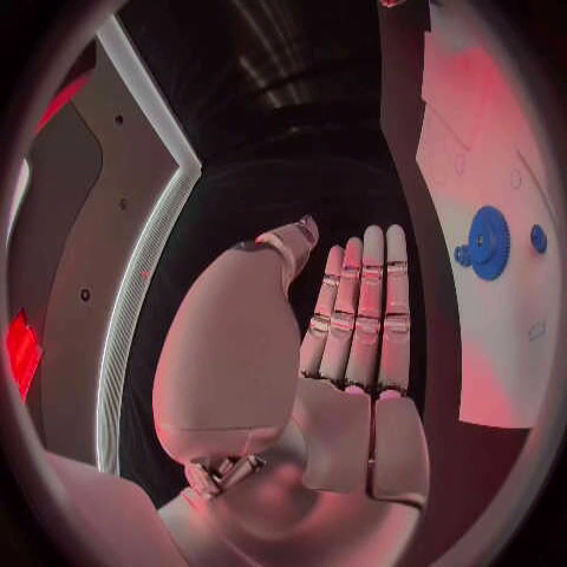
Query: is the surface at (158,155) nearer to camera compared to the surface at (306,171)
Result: Nope
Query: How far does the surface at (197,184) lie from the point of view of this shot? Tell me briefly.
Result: The depth is 1.40 m.
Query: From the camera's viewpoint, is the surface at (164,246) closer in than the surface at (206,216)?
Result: Nope
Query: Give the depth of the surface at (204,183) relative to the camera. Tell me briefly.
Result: Looks like 1.34 m.
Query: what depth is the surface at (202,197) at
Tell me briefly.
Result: That's 1.28 m.
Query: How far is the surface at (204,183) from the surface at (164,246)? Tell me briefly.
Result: About 0.68 m apart.
